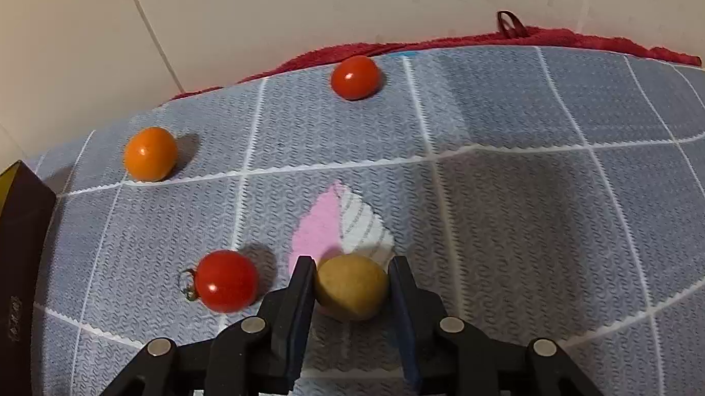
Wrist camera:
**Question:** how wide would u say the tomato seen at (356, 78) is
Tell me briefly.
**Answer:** The tomato seen at (356, 78): about 32 mm.

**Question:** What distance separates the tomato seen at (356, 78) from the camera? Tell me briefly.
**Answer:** 188 mm or so.

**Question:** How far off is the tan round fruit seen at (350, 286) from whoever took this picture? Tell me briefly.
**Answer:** Maybe 105 mm.

